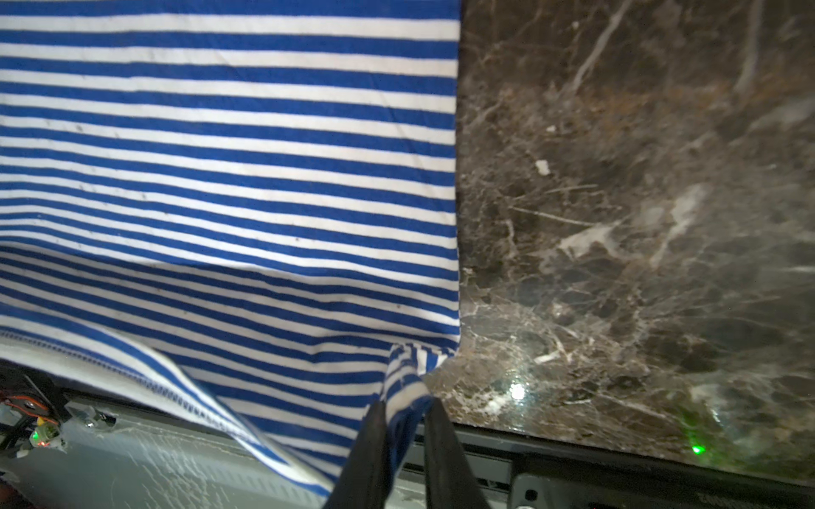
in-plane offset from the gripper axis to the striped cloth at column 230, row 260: 9 cm left, 2 cm up
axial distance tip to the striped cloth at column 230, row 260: 6 cm
